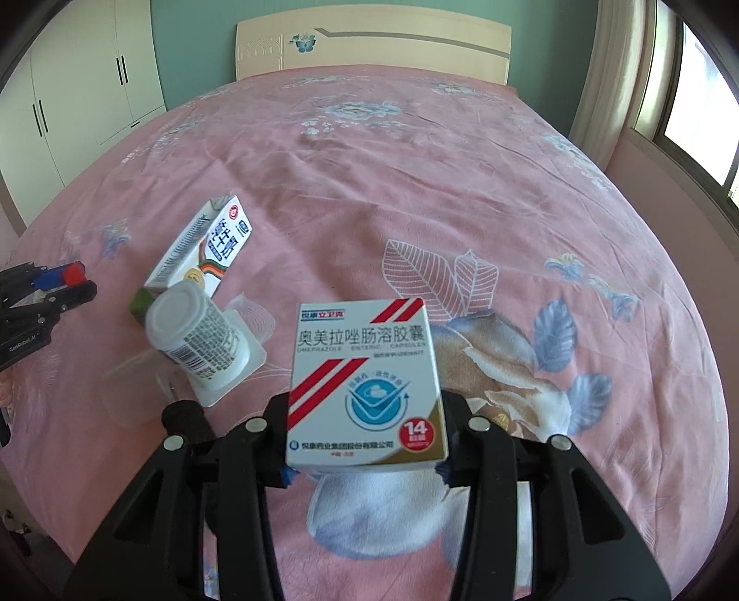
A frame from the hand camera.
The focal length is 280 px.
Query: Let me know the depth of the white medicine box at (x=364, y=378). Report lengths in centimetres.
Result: 7.9
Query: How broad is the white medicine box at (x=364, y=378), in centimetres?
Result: 4.3
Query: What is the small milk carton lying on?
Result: The bed
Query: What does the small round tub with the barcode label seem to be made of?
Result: White plastic
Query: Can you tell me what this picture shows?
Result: A black gripper holds a white and red box of capsules above a pink floral bed where a carton and a small white tub are lying, with another gripper at the left edge.
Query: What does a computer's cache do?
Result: It keeps frequently used data close at hand so it can be accessed faster.
